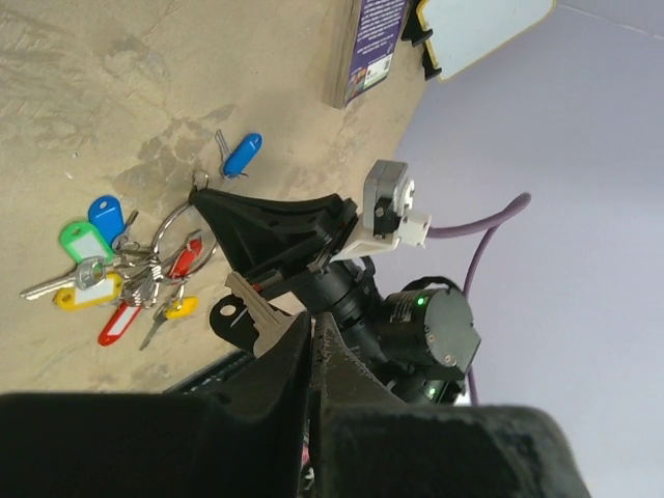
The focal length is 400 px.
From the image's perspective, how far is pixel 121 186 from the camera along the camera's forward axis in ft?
0.89

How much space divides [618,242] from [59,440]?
882 millimetres

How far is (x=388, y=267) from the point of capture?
2.935 ft

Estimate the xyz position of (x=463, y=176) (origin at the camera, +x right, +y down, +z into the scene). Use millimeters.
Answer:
(253, -152, 811)

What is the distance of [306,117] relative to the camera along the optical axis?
43.9 centimetres

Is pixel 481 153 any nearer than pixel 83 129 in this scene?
No

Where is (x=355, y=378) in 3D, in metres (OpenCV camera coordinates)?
(0.004, 0.026, 0.084)

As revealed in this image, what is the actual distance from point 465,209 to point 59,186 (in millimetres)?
722

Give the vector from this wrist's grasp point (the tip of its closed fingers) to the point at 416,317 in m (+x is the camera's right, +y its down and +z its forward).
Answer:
(0.063, 0.020, 0.131)

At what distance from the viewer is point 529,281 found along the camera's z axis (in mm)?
791

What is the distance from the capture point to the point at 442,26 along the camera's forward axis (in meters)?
0.55

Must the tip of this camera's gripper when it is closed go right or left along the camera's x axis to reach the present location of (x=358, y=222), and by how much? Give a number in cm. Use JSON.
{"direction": "right", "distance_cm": 2.3}

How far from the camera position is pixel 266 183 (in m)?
0.43

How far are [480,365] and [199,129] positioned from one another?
75.1 centimetres

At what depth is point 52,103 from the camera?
0.20 m

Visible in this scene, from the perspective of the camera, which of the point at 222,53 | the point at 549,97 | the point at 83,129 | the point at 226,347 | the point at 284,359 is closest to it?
the point at 284,359

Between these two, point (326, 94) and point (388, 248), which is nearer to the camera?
point (388, 248)

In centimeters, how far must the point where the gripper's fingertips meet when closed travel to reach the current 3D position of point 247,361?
51.6

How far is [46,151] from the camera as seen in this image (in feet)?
0.70

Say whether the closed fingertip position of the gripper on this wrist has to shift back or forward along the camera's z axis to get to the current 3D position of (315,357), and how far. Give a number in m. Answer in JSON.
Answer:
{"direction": "back", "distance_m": 0.049}

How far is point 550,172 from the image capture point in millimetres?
755

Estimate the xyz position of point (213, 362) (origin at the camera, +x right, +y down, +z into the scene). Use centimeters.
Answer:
(-17.3, 15.4, 56.2)

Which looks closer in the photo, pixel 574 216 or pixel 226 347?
pixel 226 347

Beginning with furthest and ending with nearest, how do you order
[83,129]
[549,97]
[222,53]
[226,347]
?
[549,97]
[226,347]
[222,53]
[83,129]

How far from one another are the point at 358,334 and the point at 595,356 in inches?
26.51

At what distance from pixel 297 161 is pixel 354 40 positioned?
0.14m

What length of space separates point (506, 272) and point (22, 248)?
776mm
